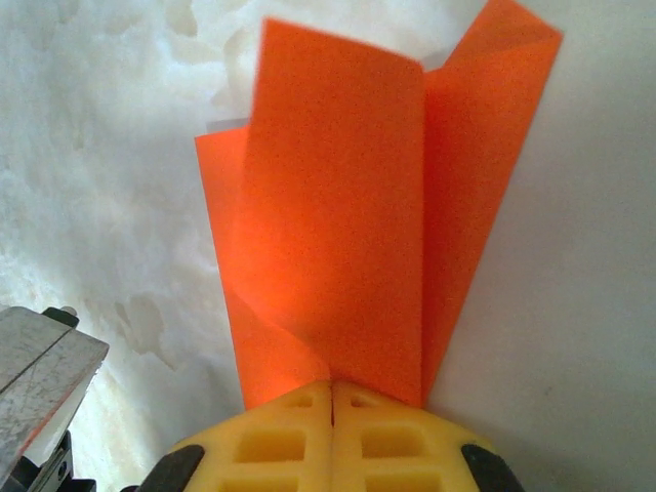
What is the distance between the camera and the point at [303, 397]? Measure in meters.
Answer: About 0.082 m.
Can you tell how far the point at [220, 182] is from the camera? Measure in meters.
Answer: About 0.103 m from the camera.
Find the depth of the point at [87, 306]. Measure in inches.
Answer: It's 7.5 in away.
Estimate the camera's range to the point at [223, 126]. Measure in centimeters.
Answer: Around 10.1 cm.
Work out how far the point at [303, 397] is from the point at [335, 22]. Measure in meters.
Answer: Looks like 0.073 m.
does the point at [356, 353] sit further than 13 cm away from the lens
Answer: No
